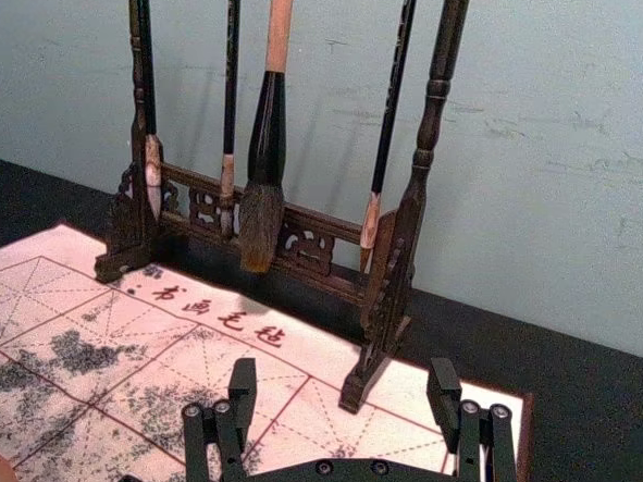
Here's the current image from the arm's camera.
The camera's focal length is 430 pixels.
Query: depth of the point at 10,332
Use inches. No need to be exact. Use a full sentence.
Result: The distance between the lens and the point at 10,332 is 12 inches.
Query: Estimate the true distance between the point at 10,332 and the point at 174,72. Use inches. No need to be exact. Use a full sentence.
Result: The distance separating the point at 10,332 and the point at 174,72 is roughly 12 inches.
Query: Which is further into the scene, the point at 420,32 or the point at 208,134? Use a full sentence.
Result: Given the point at 420,32 and the point at 208,134, the farther one from the lens is the point at 208,134.
